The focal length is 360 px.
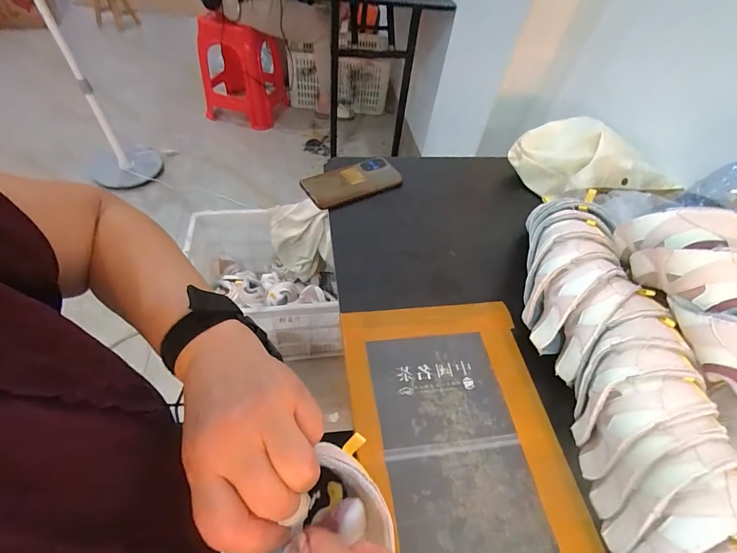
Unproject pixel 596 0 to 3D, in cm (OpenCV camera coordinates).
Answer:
(48.3, -58.4, 75.2)

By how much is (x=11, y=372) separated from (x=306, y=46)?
2210 mm

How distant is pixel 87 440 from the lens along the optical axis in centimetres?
20.9

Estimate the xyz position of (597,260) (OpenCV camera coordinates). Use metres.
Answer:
(0.252, -0.017, 0.391)

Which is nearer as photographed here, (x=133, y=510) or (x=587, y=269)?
(x=133, y=510)

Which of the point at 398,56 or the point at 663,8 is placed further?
the point at 398,56

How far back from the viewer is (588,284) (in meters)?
0.375

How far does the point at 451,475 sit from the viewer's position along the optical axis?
0.339 m

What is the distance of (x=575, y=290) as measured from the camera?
377 millimetres

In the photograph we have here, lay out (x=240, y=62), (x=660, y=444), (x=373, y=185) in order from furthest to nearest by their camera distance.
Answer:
(x=240, y=62) → (x=373, y=185) → (x=660, y=444)

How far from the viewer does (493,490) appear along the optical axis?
33.5 centimetres

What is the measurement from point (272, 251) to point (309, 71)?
1240 millimetres

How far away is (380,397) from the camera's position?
0.381m

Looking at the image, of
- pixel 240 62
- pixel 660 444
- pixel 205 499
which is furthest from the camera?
pixel 240 62

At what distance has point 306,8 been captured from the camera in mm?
1787

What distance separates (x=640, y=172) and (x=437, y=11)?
1.071 metres

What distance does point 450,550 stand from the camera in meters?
0.304

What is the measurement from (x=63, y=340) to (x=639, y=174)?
2.535 feet

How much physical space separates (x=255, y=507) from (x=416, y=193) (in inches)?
20.23

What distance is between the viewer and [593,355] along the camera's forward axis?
35.2 centimetres

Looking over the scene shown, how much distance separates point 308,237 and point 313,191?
0.621 m

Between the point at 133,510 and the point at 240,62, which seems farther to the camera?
the point at 240,62

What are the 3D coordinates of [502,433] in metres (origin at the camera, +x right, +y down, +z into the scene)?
(0.139, 0.163, 0.368)
